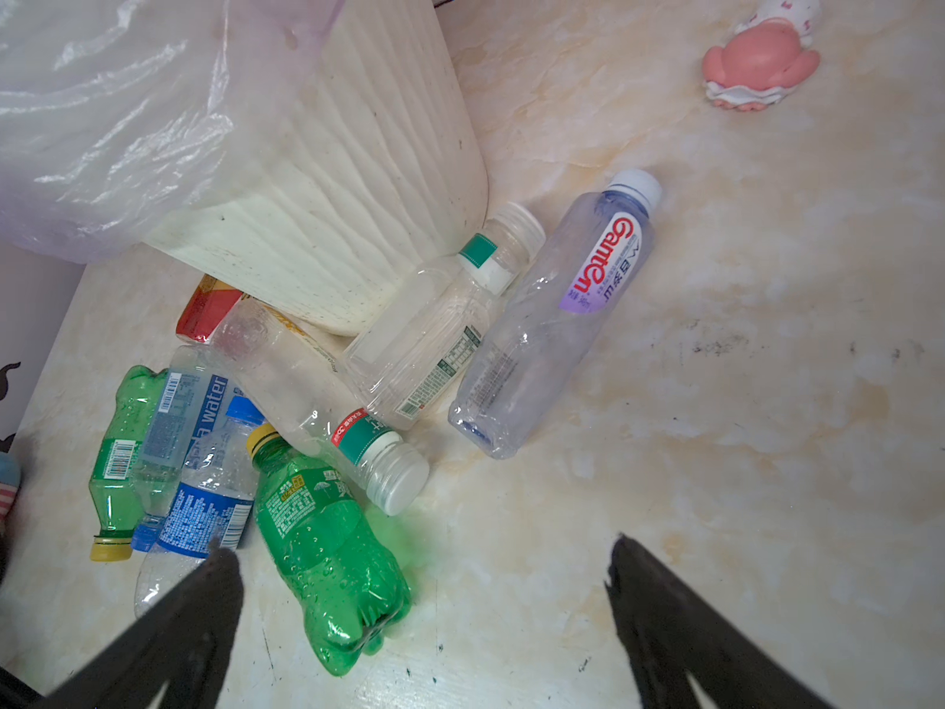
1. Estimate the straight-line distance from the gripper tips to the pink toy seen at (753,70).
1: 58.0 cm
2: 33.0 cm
2
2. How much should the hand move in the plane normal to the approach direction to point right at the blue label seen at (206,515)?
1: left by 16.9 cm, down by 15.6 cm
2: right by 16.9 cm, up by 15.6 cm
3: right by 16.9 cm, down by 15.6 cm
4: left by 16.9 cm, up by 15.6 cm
1
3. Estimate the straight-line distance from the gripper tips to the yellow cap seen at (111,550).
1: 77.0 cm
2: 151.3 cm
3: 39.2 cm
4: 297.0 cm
3
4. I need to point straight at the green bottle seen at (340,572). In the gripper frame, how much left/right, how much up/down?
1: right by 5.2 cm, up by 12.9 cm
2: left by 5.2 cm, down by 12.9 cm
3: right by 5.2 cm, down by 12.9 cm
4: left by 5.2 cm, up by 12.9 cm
2
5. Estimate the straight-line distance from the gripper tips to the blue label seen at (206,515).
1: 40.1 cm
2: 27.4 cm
2
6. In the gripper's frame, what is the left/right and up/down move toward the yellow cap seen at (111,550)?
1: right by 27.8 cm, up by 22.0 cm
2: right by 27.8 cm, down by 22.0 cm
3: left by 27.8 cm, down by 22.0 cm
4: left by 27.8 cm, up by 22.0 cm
3
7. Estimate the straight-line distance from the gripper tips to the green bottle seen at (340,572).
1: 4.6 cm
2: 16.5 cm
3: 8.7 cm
2
